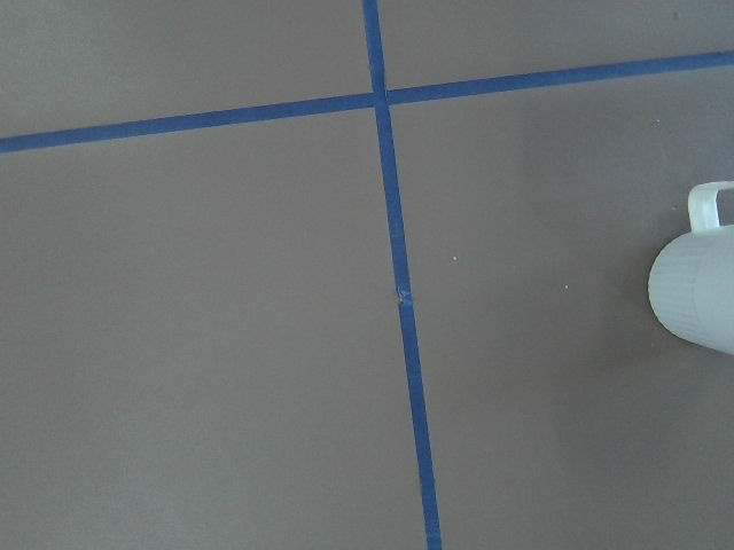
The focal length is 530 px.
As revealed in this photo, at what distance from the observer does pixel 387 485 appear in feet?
1.209

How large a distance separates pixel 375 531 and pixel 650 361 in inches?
8.81

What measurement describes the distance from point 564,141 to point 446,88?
0.088 m

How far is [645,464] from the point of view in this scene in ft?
1.215

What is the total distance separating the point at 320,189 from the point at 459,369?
0.512 feet

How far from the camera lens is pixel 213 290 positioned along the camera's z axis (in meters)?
0.364

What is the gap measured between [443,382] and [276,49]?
9.96 inches

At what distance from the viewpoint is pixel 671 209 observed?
36.7cm

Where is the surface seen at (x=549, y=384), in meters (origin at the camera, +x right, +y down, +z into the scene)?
(0.126, 0.073, 0.369)

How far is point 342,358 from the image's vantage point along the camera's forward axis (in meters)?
0.366

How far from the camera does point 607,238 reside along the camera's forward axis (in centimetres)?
36.7

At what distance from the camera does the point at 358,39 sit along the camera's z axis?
1.182 ft

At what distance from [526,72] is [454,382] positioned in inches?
8.54

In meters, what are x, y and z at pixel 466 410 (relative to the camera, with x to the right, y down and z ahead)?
(0.068, 0.092, 0.369)

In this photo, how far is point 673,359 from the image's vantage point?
1.210 feet

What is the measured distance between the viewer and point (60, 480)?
1.202ft

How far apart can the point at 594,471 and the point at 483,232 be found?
0.184 meters

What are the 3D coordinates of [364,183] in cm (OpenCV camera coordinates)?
(-0.2, -6.4, 36.3)
